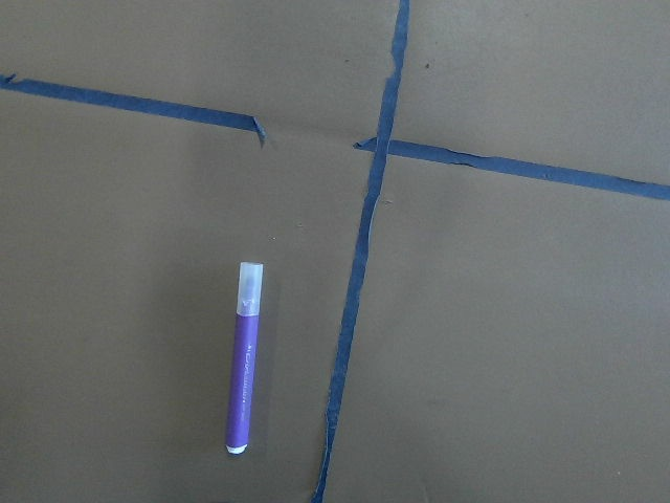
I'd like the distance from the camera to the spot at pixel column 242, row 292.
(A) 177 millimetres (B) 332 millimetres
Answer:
(B) 332 millimetres
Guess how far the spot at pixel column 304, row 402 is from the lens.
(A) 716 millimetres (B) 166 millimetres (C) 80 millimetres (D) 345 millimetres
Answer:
(D) 345 millimetres
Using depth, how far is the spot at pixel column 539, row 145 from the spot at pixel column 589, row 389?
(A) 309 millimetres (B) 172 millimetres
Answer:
(B) 172 millimetres
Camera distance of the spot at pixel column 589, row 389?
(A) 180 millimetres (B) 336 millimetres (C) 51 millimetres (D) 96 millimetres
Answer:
(B) 336 millimetres
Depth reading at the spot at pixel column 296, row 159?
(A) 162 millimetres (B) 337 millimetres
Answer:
(B) 337 millimetres
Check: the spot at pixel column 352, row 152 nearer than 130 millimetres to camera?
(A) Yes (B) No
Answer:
(B) No
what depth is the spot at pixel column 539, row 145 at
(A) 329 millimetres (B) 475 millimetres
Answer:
(A) 329 millimetres
